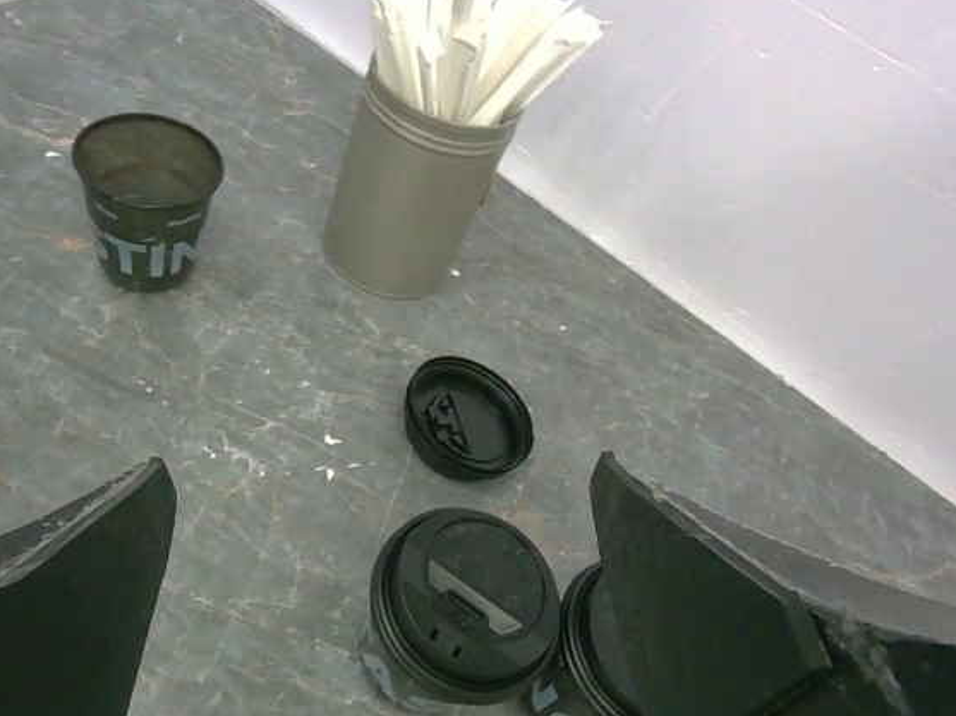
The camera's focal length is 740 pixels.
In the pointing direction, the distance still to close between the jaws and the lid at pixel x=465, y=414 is 23.1 centimetres.
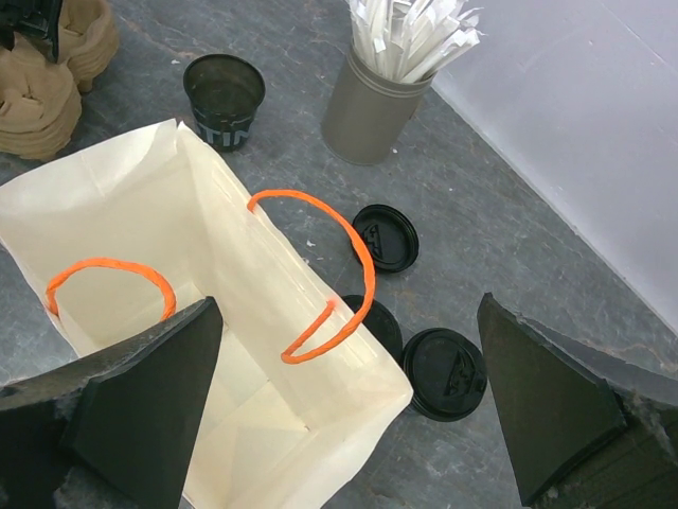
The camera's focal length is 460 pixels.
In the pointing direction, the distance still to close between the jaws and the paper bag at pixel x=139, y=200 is 13.0 centimetres.
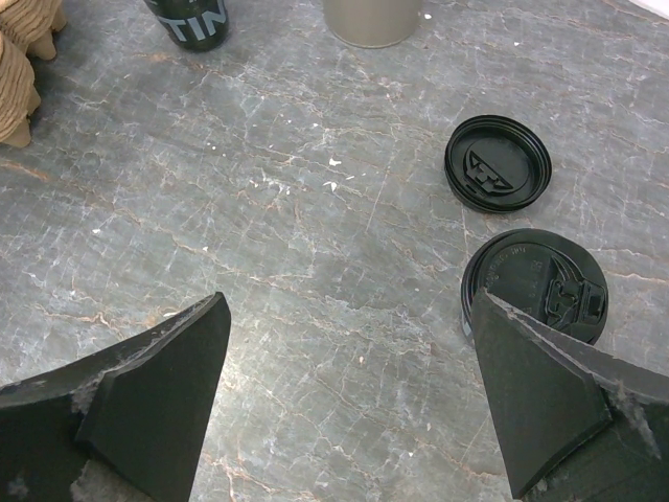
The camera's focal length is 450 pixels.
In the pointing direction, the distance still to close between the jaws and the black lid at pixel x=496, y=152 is 24.6 centimetres.
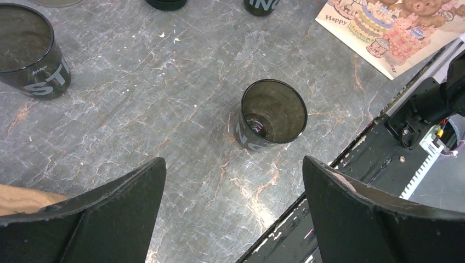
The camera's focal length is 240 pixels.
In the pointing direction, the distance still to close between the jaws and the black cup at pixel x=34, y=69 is 13.7 centimetres.
